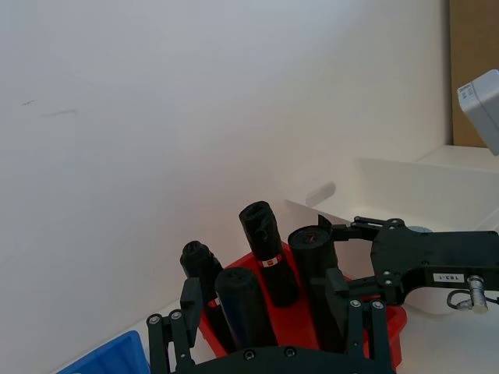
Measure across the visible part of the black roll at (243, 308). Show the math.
True size ≈ 3.9 cm
Edge pixels: (224, 315), (265, 302)
Size in pixels = √((265 - 224)² + (315 - 302)²) = 43 px
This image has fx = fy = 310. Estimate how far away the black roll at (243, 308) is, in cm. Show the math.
Depth = focal length · true size / size in pixels = 310 · 3.9 / 43 = 28.1 cm
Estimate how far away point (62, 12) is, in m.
0.39
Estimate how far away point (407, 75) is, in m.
0.74
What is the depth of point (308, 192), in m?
0.59
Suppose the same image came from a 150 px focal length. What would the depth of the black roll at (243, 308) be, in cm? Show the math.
Depth = focal length · true size / size in pixels = 150 · 3.9 / 43 = 13.6 cm
